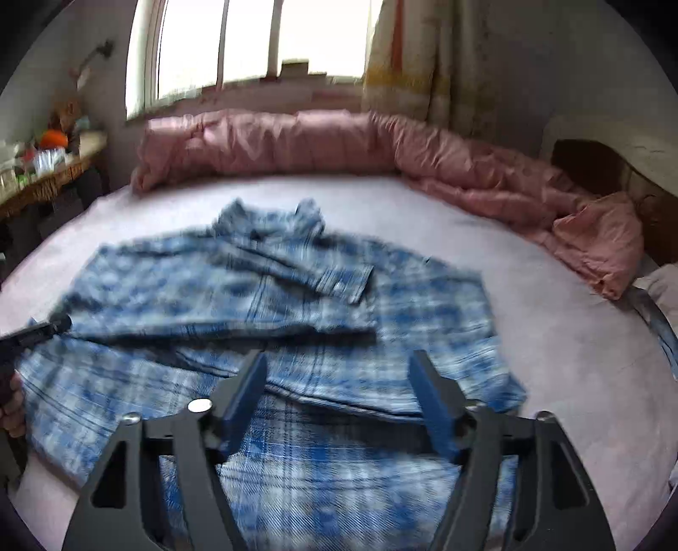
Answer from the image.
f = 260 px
Operator: Could you figure out which of the point at column 393, row 290 and the point at column 332, row 76 is farther away?
Robot: the point at column 332, row 76
Operator: distance from the point at column 332, row 76 to the point at column 389, row 301?
Robot: 104.1 centimeters
Operator: Camera-to-point at column 457, row 310 range?
Robot: 26.4 centimeters
Operator: Camera-to-point at column 389, row 301 range?
Robot: 29.2 centimeters
Operator: Is the point at column 137, row 274 further away from the camera than the point at column 443, row 102? Write 1 for yes and 0 for no.
Robot: 0
Operator: Depth of the point at column 504, row 380 from the viewer?
Robot: 16.0 centimeters
